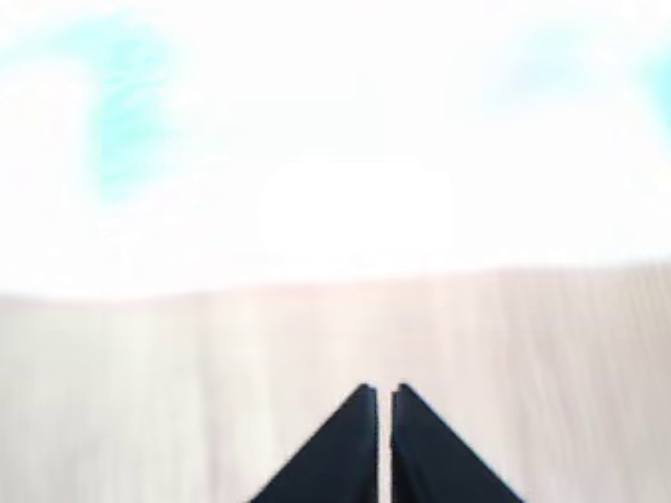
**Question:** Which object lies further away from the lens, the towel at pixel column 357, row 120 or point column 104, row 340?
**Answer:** The towel at pixel column 357, row 120, it's more distant.

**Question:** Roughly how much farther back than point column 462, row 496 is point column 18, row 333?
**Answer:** Roughly 10.4 cm.

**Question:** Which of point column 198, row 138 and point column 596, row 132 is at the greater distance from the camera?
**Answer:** It would be point column 596, row 132.

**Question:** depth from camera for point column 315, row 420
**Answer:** That's 21.9 cm.

